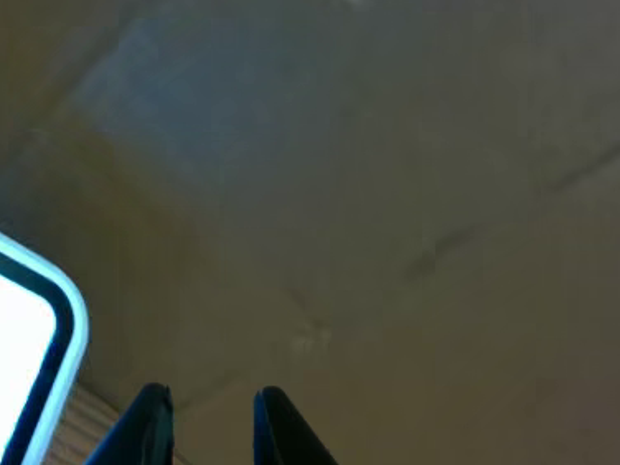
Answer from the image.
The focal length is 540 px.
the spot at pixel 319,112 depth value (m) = 0.199
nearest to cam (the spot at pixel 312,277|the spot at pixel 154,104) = spot at pixel 154,104
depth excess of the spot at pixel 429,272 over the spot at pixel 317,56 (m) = 0.046
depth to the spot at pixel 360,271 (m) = 0.236
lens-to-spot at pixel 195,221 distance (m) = 0.227
